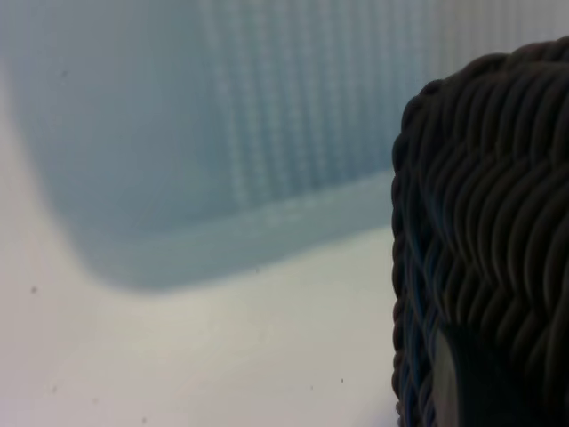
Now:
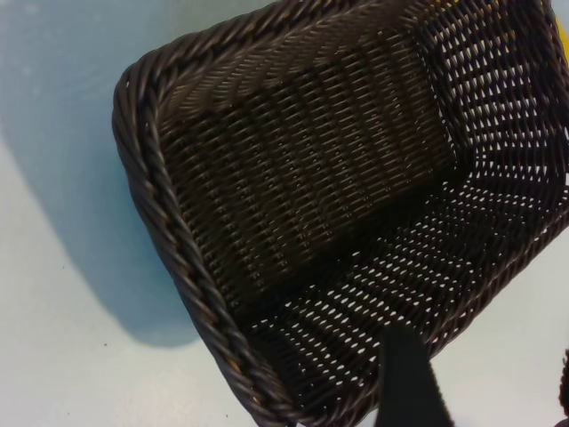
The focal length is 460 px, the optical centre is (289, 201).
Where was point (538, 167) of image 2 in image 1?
out of view
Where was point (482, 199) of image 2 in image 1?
out of view
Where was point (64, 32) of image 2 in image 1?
out of view
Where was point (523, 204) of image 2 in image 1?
out of view
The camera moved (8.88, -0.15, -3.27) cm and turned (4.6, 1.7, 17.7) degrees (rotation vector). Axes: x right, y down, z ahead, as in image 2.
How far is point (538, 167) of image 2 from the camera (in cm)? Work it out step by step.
In image 1: out of view, so can't triangulate
Depth by eye ≈ 40.4 cm
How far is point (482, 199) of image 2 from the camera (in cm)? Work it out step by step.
In image 1: out of view, so can't triangulate
Depth by eye ≈ 41.6 cm
